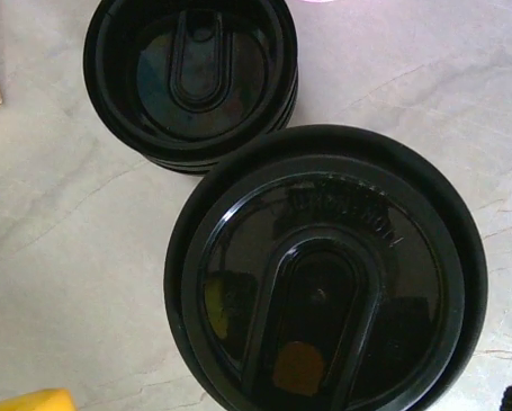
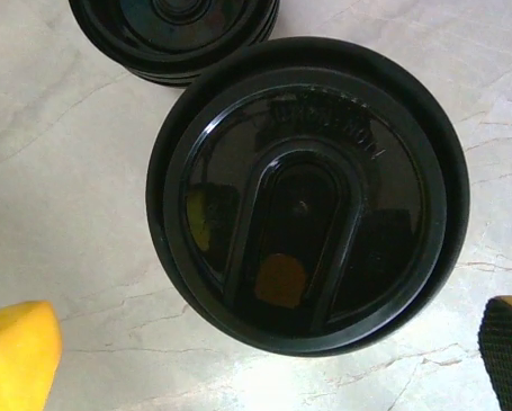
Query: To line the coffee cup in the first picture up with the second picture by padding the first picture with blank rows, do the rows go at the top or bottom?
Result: bottom
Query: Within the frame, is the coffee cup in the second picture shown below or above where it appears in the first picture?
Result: above
